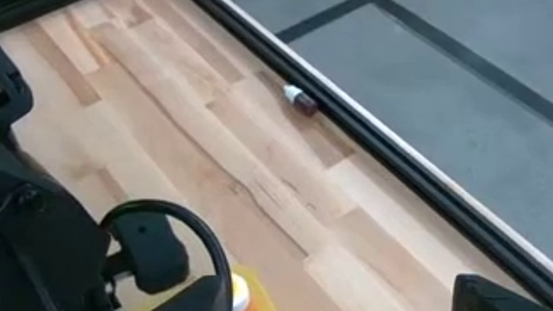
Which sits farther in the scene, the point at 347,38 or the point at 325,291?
the point at 347,38

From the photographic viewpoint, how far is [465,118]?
180.7 cm

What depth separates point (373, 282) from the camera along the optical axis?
48.6 cm

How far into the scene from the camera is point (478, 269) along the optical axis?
1.605 feet

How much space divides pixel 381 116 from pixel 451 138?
0.23m

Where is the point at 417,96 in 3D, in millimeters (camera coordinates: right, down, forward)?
(479, -198, 1881)

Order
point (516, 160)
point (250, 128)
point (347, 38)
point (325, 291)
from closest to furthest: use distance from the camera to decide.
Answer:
point (325, 291) < point (250, 128) < point (516, 160) < point (347, 38)

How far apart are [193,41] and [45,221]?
20.46 inches

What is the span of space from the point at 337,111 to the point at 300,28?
5.292 feet

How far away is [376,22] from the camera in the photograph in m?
2.15

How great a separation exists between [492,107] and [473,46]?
31.8 centimetres

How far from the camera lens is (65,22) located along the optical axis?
30.18 inches

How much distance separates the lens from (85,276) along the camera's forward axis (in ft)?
0.83

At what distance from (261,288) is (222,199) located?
0.11m

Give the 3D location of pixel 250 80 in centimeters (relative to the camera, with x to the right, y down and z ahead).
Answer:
(-2.9, -8.7, 67.2)

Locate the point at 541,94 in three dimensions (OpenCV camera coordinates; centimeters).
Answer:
(90.3, -20.6, 186.7)

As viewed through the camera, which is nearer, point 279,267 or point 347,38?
point 279,267

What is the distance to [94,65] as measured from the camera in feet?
2.31

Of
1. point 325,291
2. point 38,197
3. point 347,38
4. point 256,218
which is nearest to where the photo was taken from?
point 38,197

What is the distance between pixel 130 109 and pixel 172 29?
0.15m

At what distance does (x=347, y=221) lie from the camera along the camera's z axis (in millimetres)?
531

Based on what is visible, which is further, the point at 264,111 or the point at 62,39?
the point at 62,39

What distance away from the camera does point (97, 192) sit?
0.57 m
